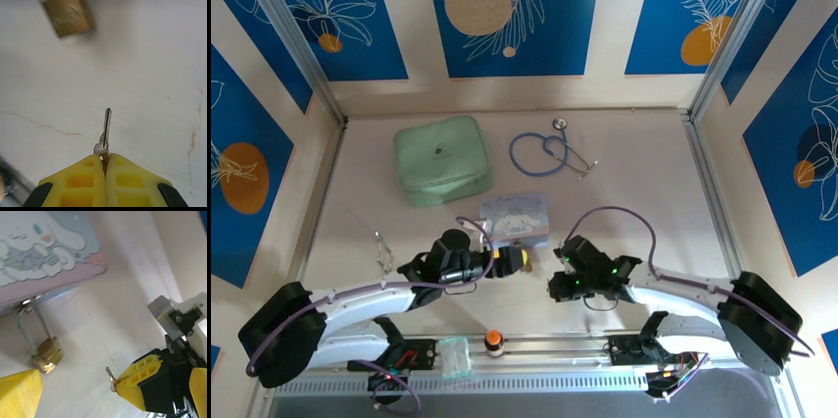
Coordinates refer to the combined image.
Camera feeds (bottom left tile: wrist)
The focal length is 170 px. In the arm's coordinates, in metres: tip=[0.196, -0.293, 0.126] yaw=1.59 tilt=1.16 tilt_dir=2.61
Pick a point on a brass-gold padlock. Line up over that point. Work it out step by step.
Brass-gold padlock: pixel (47, 357)
Going straight down, the gripper lands at: (27, 385)
Offset right in the picture ≈ 0.004 m
Offset up in the picture ≈ 0.023 m
Picture right, in the arm's axes = (cos(yaw), sin(yaw)) = (cos(1.59), sin(1.59)) = (-0.019, 1.000)
Picture up, in the arm's axes = (-sin(yaw), cos(yaw)) = (-1.000, -0.019)
Move = offset right · picture right + offset up · picture up = 0.004 · (-0.019, 1.000) + 0.023 · (-1.000, -0.019) = (-0.023, 0.004) m
Goal = tip + move = (0.196, -0.293) + (-0.023, 0.004) = (0.173, -0.289) m
Length of the move = √((-0.023)² + 0.004²) = 0.023 m
Lined up before moving (within 0.02 m)? 0.023 ≥ 0.02, so no
